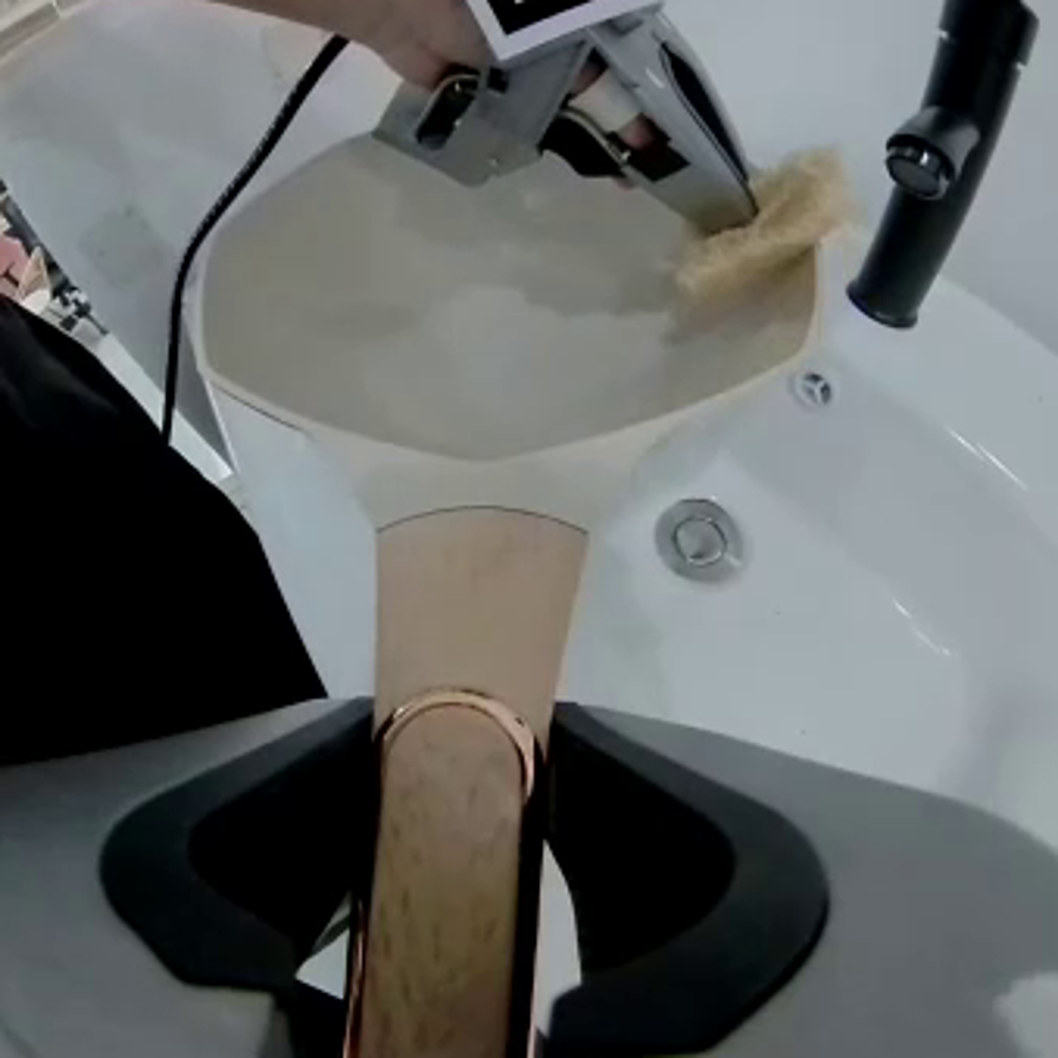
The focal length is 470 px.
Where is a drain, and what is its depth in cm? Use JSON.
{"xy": [703, 529], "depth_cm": 27.2}
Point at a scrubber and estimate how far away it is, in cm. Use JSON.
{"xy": [772, 229], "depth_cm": 17.2}
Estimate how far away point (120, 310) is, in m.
0.339
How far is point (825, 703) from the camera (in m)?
0.203
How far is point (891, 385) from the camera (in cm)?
20.2
